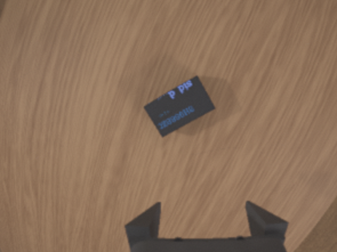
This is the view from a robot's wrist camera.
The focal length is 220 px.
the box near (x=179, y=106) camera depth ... 26.2 cm.
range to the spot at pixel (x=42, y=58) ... 30.5 cm.
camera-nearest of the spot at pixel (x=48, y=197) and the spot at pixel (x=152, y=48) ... The spot at pixel (x=152, y=48).
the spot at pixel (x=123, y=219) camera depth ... 36.0 cm.
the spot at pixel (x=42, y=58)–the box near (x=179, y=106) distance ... 24.4 cm.
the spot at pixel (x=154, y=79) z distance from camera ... 29.5 cm.
